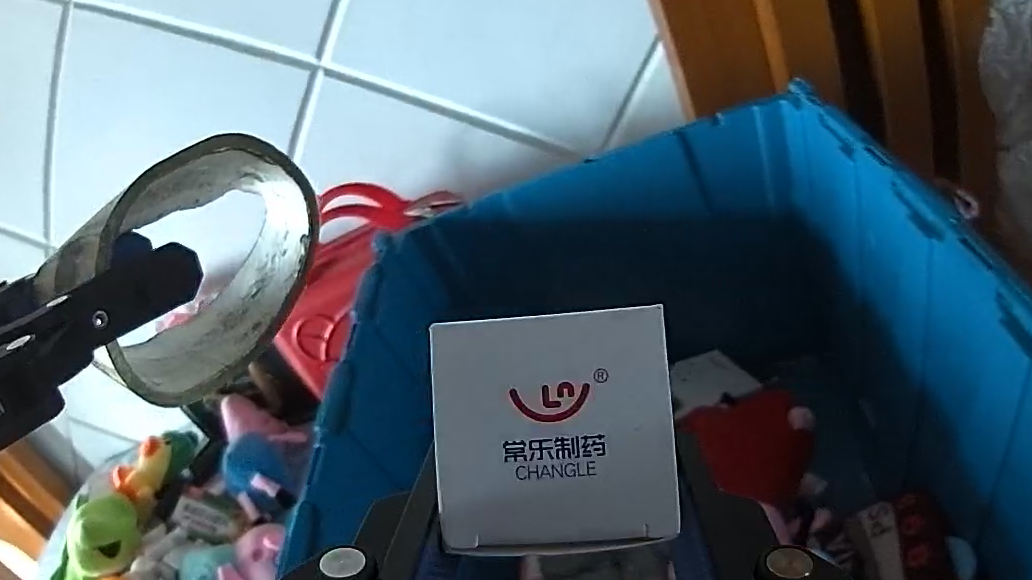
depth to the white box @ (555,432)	89 mm
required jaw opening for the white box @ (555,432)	36 mm
